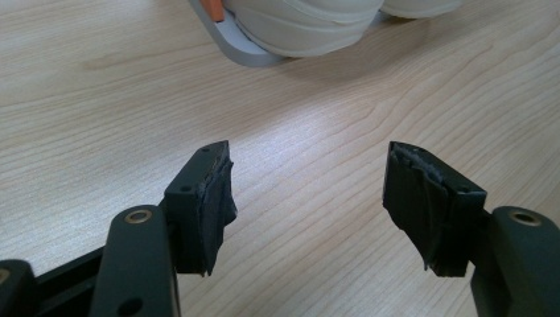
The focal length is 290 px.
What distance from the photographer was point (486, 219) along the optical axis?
71 millimetres

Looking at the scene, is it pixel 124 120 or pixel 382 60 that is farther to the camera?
pixel 382 60

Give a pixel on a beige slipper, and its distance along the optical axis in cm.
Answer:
(311,25), 14.7 cm

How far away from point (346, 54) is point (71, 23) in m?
0.17

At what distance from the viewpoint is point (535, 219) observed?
6.5cm

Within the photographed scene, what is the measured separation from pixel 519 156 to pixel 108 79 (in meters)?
0.28

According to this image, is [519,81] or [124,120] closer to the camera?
[124,120]

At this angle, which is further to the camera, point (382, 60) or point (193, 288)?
point (382, 60)

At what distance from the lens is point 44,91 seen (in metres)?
0.14

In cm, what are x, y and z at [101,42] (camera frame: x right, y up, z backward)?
(-10.1, 6.5, -16.0)

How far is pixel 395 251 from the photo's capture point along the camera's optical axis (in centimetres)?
16.2

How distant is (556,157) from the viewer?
0.741 ft

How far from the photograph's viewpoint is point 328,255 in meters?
0.15

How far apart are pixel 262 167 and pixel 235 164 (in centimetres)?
1.5

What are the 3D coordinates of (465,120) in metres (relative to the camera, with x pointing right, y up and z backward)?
(0.139, 0.028, -0.214)

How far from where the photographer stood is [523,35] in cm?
27.7

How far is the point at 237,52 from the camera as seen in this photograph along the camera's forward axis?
0.559ft

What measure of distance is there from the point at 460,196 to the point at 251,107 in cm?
12.5
